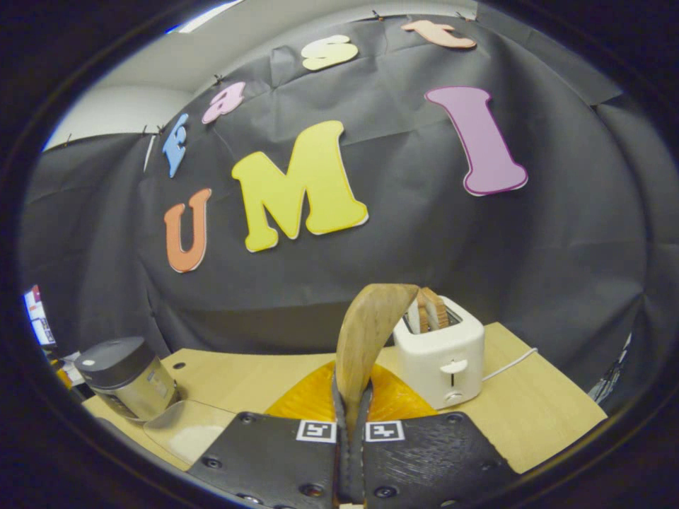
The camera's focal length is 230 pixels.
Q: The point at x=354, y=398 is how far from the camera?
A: About 8.8 centimetres
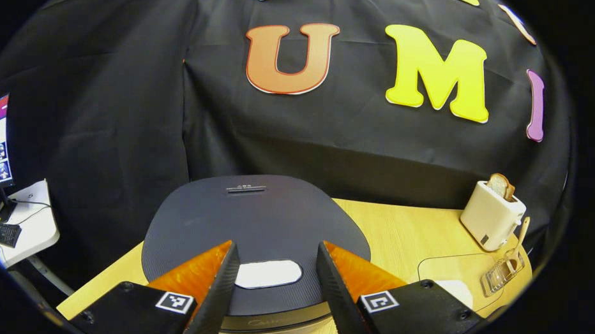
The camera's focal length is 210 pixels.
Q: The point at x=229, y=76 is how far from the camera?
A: About 63.1 centimetres
